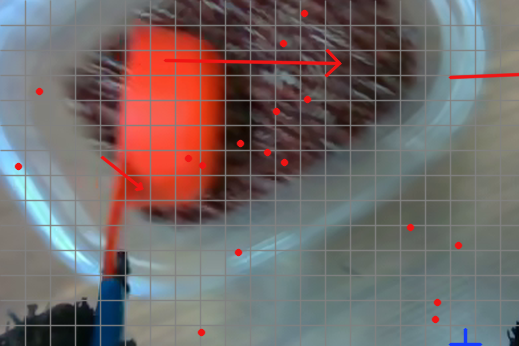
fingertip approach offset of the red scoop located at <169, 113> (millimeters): 66
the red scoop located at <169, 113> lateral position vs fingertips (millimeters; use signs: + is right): -46
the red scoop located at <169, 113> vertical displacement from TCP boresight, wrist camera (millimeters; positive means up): 29
